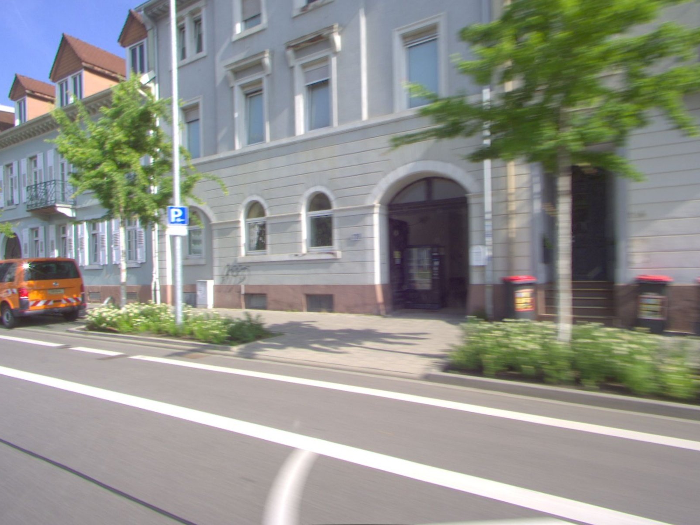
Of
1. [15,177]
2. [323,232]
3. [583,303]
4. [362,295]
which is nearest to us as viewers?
[583,303]

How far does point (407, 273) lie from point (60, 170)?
18593mm

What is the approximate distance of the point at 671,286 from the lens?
7859mm

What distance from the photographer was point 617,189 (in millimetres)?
9499

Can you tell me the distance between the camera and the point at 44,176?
2201 cm

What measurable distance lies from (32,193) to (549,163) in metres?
25.7

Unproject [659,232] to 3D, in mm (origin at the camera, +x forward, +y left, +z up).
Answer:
(8468, -6198, 565)

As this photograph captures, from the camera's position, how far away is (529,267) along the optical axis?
383 inches

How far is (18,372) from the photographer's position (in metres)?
7.10

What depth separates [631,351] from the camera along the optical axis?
5.08 metres

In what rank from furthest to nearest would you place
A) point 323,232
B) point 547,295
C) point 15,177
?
point 15,177, point 323,232, point 547,295

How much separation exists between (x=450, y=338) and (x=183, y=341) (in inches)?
229

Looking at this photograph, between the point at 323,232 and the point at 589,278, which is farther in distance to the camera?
the point at 323,232

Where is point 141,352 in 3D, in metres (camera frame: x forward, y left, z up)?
(8.75, 4.22, -1.76)

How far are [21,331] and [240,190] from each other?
748cm

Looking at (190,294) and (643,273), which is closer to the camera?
(643,273)

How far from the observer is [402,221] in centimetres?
1371

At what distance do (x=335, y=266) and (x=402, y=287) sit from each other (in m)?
2.21

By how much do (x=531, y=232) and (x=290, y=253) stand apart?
710 centimetres

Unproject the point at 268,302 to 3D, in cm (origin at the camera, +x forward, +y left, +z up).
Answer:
(1393, 261, -125)

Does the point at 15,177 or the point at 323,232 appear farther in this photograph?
the point at 15,177

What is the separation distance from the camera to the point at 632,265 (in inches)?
341

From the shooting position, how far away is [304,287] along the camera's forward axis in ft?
43.2
